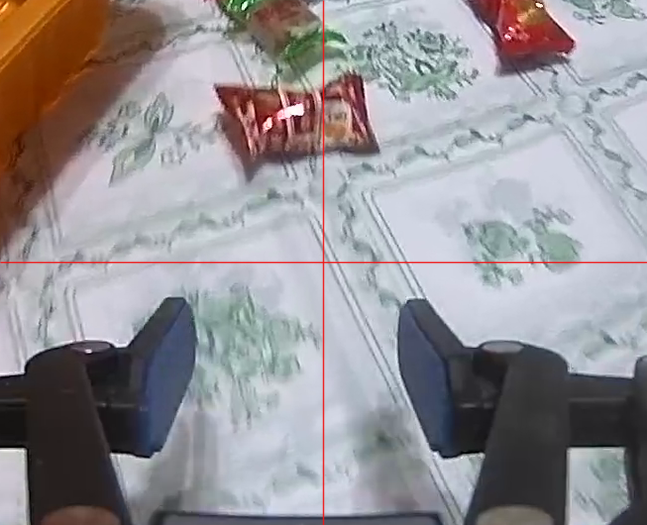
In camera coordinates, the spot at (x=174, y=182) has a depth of 24 centimetres.
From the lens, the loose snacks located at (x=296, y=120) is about 24 centimetres away.
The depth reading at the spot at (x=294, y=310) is 22 centimetres.
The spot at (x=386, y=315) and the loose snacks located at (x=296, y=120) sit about 7 centimetres from each other.
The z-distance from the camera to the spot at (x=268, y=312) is 22 centimetres.
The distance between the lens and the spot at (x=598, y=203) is 24 centimetres.
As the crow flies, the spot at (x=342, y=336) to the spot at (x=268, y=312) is 2 centimetres.
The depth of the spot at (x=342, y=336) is 22 centimetres.
